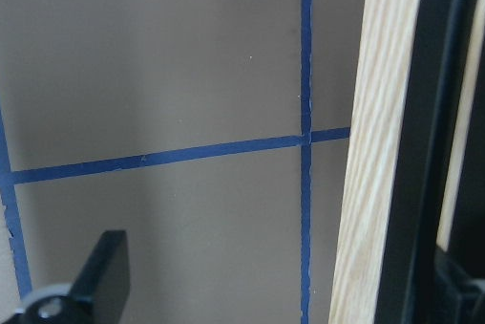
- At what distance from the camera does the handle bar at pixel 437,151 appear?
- Roughly 10.8 centimeters.
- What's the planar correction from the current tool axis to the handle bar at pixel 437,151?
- Right 4.0 centimeters and up 4.4 centimeters.
